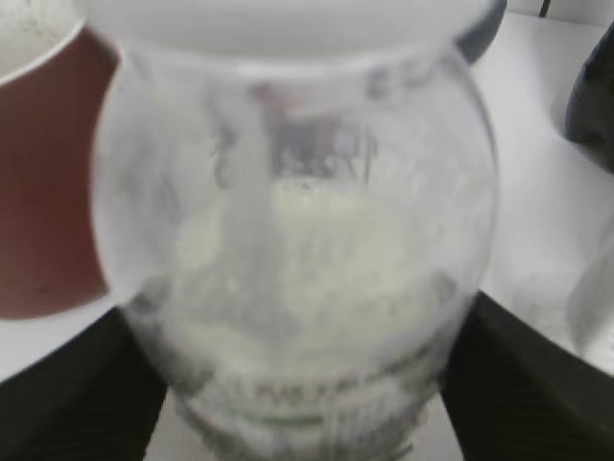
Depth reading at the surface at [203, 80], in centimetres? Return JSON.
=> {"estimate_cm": 24.8}
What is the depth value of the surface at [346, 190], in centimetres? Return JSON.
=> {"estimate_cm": 19.6}
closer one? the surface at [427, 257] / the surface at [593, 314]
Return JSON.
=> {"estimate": "surface at [593, 314]"}
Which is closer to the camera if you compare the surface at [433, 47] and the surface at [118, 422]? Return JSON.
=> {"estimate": "surface at [118, 422]"}
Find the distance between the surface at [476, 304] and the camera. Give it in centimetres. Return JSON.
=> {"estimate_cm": 10.0}
